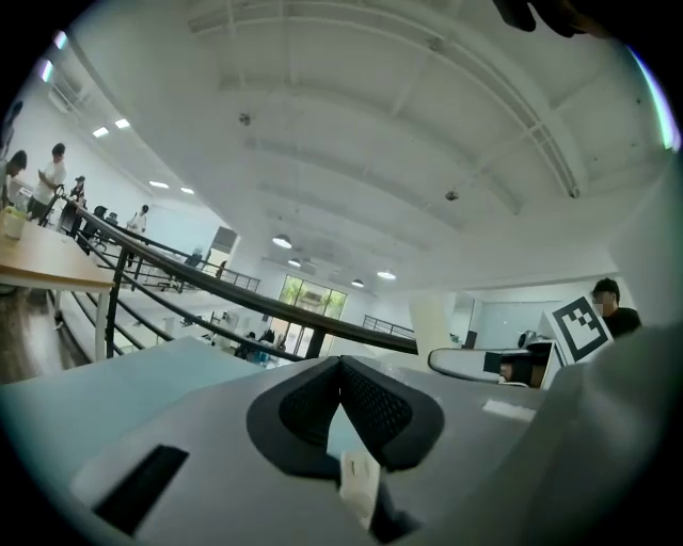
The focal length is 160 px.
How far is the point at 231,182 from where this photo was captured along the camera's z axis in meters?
3.19

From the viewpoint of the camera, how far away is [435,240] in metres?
4.18

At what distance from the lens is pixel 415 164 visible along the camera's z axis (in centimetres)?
239.7

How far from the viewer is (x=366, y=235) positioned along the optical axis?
5072mm

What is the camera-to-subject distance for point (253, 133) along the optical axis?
251.2 cm

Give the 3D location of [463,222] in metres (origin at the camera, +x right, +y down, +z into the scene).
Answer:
(2.877, -1.209, 3.169)

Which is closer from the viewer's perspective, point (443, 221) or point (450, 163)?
point (450, 163)

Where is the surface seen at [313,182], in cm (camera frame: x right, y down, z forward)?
(-70.8, -229.5, 372.3)

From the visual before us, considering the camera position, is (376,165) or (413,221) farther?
(413,221)

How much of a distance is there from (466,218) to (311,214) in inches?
169.65

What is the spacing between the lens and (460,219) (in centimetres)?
313.4

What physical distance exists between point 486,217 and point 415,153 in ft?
6.95

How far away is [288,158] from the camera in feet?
10.15

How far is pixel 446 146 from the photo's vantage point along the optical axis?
1827 millimetres

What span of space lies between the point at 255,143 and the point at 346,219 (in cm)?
305.4

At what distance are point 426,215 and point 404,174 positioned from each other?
1.27 m

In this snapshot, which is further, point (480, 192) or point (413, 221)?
point (413, 221)
